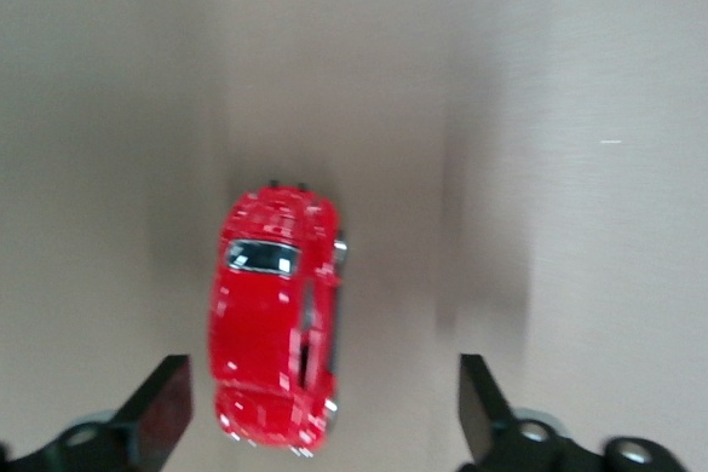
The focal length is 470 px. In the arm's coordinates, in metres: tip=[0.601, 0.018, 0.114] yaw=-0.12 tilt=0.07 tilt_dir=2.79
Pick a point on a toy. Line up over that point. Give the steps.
Toy: pixel (276, 317)
Going straight down, the gripper lands at: (326, 361)
Offset right in the image ≈ -0.015 m
Offset up in the image ≈ 0.020 m
Image right, in the arm's axes = (cos(yaw), sin(yaw)) = (cos(-0.12), sin(-0.12)) = (0.993, -0.120)
Image up, in the arm's axes = (-sin(yaw), cos(yaw)) = (0.120, 0.993)
Move = offset right * image right + offset up * image up = -0.015 * (0.993, -0.120) + 0.020 * (0.120, 0.993) = (-0.012, 0.022) m
New position = tip + move = (0.601, 0.018) + (-0.012, 0.022) = (0.589, 0.040) m
Length of the move = sqrt((-0.012)^2 + 0.022^2) = 0.025 m
Already lined up (within 0.02 m)? 0.025 >= 0.02, so no
